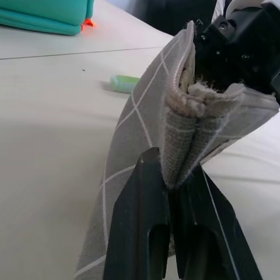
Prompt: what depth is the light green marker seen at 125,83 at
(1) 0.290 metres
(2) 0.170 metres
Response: (1) 0.290 metres

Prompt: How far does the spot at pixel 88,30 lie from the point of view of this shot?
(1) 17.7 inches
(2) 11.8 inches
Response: (1) 17.7 inches

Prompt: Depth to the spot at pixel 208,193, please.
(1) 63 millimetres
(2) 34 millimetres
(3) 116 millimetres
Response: (1) 63 millimetres

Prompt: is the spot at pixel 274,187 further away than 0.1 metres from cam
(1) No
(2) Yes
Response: (2) Yes

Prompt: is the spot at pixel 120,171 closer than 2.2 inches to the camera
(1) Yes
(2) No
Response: (2) No

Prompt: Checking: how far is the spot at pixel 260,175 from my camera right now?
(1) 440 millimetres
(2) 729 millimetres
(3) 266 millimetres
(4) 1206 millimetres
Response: (3) 266 millimetres

